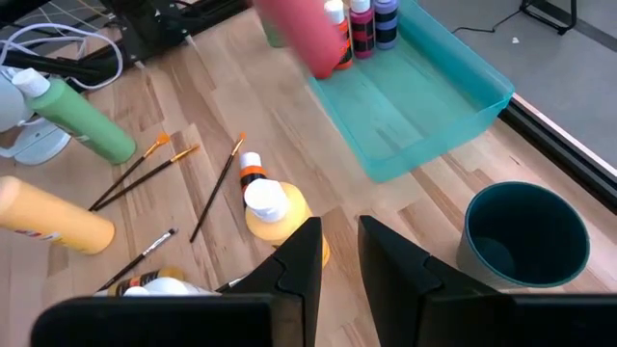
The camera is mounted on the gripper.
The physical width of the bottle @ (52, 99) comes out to 48 mm.
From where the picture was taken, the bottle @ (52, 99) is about 375 mm away.
